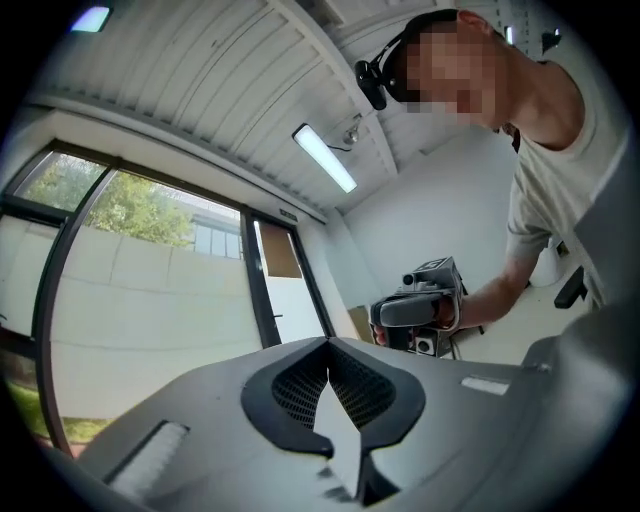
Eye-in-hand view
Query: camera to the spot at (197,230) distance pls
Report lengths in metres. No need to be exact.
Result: Approximately 1.15 m.
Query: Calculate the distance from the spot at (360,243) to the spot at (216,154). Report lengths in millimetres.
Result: roughly 2327 mm
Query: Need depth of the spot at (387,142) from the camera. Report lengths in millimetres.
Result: Looks like 1889 mm.
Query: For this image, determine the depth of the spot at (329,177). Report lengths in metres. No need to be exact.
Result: The spot at (329,177) sits about 2.18 m away.
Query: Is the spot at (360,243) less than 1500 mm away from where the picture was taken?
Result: no
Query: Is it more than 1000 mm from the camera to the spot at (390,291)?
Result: yes
